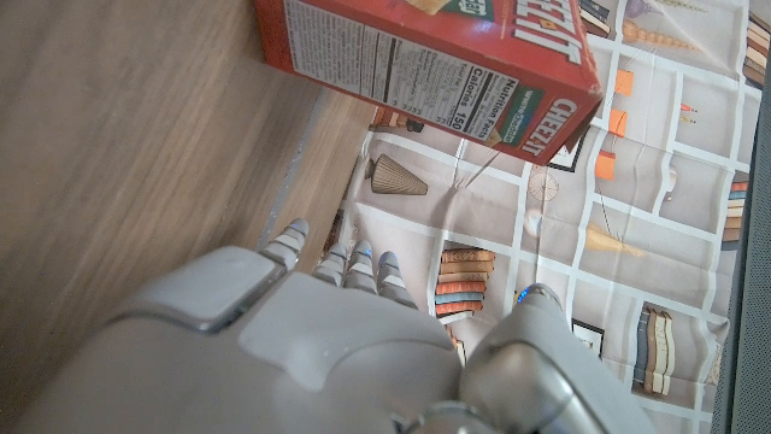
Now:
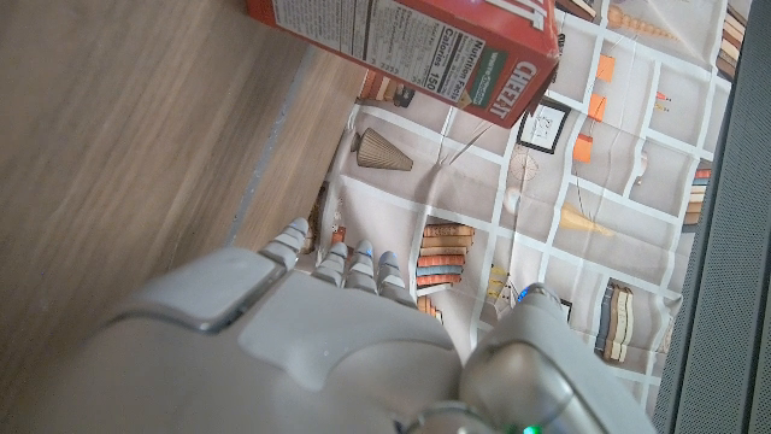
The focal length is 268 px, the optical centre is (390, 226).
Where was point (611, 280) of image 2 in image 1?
[646, 304]
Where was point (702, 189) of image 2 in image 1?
[741, 203]
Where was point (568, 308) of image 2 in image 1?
[599, 335]
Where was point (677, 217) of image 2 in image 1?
[715, 234]
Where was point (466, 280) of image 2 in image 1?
[488, 307]
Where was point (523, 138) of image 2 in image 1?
hidden
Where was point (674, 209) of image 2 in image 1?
[710, 225]
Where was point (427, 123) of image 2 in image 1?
[441, 147]
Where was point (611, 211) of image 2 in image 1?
[641, 230]
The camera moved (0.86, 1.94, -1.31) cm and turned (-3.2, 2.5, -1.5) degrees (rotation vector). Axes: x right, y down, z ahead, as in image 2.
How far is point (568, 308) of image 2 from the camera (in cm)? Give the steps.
Match in image 1: (599, 335)
Lens distortion: small, but non-square pixels can throw off triangulation
Depth by eye ≈ 60.3 cm
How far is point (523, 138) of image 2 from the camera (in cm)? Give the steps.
Match in image 1: hidden, so can't triangulate
Depth by eye ≈ 60.9 cm
